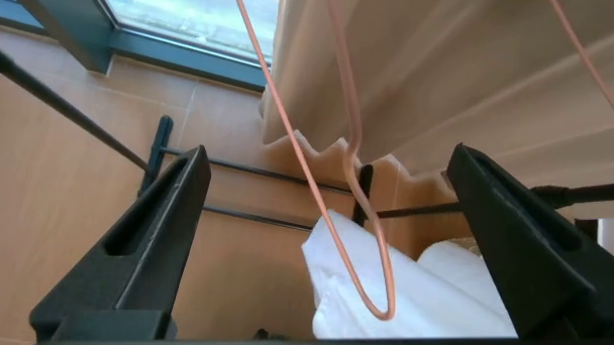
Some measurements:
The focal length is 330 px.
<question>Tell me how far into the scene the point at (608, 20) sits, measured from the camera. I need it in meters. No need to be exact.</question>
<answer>0.43</answer>
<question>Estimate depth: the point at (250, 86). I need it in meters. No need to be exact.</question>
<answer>1.25</answer>
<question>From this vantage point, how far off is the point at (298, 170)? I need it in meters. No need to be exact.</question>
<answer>1.26</answer>
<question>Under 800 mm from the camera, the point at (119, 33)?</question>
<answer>no</answer>
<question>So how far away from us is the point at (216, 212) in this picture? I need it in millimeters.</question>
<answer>1177</answer>
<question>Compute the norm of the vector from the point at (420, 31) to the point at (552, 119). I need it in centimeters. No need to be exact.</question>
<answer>41</answer>
